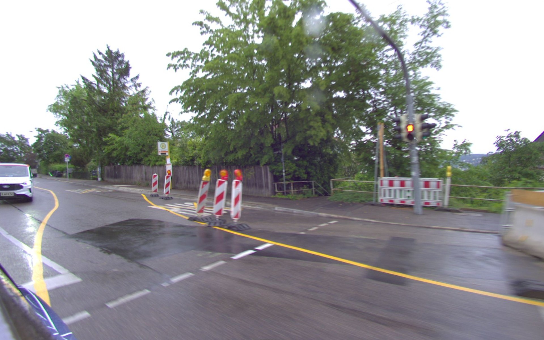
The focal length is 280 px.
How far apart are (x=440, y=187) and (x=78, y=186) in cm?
2762

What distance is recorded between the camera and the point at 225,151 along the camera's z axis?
1539cm

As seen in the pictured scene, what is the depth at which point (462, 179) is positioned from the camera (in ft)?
59.2

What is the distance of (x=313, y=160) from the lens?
16.2 m

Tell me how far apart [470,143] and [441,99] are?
8.50m

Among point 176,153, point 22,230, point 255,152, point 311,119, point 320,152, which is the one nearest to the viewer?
point 22,230

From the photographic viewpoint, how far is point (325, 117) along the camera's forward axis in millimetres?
16700

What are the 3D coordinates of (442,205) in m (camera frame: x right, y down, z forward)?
(5.91, 1.18, 9.90)

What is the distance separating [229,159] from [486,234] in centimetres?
1117

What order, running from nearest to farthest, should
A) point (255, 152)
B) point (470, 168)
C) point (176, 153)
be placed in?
point (255, 152) → point (470, 168) → point (176, 153)

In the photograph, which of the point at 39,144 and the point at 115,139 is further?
the point at 39,144

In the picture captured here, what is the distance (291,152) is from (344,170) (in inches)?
246

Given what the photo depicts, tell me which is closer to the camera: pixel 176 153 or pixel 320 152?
pixel 320 152

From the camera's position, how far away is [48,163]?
50.8 m

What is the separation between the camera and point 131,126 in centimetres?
2776

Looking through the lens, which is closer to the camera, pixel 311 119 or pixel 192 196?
pixel 311 119

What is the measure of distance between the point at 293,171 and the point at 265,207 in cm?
347

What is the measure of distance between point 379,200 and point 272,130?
721 cm

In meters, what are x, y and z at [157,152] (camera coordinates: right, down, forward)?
(-8.97, -1.29, 22.12)

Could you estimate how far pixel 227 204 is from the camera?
12973 millimetres

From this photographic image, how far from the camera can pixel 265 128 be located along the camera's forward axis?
15.3 meters

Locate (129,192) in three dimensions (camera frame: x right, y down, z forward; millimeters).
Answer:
(-9873, 1549, 19475)

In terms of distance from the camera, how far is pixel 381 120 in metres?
12.8
